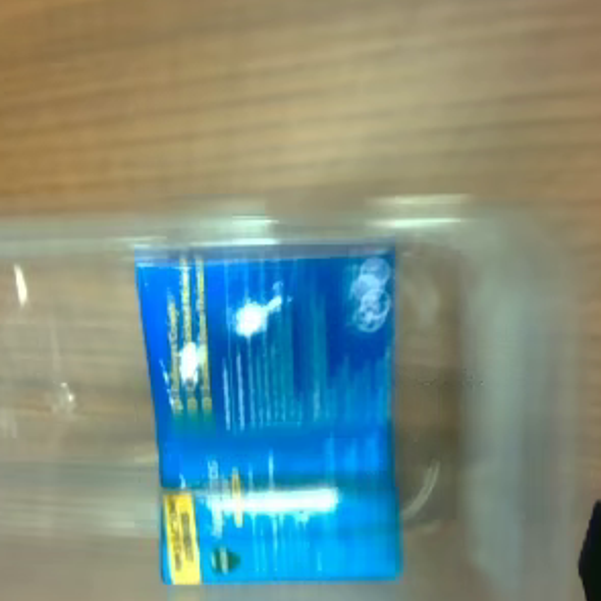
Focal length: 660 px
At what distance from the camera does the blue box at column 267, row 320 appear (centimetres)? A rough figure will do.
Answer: 21
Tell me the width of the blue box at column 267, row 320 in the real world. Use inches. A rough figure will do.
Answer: 3
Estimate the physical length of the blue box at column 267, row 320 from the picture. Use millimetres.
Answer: 107
